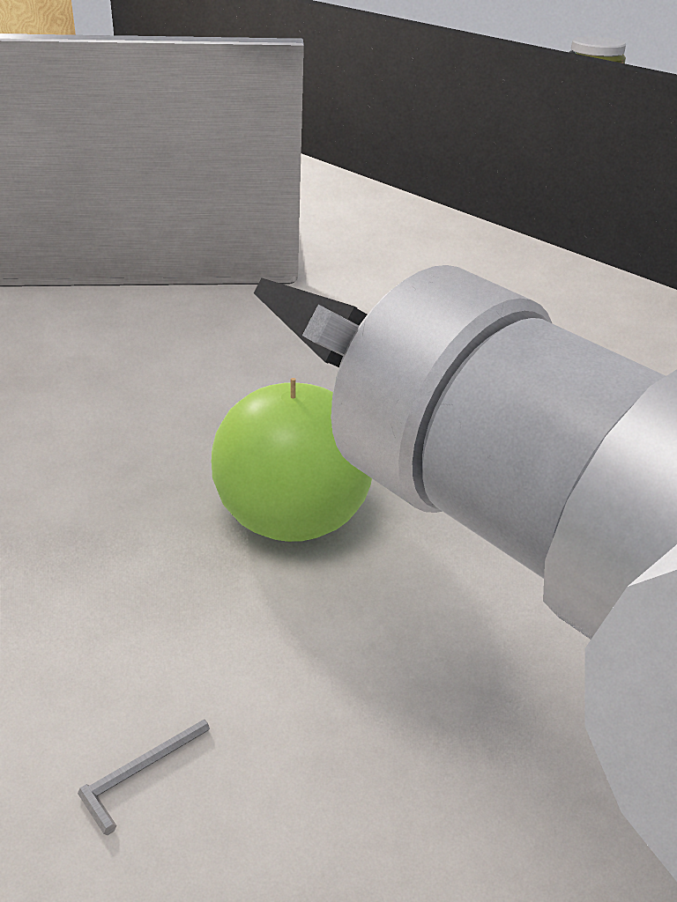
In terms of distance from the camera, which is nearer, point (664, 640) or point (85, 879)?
point (664, 640)

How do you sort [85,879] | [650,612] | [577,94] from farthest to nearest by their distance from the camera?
[577,94] > [85,879] > [650,612]

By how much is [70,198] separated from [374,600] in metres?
0.399

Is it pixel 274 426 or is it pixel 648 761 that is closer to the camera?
pixel 648 761

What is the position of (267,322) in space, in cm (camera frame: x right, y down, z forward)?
(-5.3, -9.6, 67.4)

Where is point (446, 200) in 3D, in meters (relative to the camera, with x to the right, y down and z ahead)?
(0.122, -0.283, 1.012)

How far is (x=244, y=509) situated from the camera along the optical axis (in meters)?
0.433

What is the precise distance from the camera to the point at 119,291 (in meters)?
0.712

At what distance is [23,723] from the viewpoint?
0.367 meters

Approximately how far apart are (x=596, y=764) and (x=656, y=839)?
173 mm

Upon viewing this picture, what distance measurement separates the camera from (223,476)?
43.5 centimetres

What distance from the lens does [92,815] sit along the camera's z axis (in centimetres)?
33.1

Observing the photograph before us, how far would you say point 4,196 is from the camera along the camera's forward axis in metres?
0.648

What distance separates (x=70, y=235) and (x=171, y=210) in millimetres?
81

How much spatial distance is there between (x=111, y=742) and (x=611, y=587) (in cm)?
23.8

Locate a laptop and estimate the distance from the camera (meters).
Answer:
(149, 159), 0.634 meters

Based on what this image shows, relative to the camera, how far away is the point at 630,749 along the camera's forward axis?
19.0 centimetres

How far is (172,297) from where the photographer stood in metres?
0.706
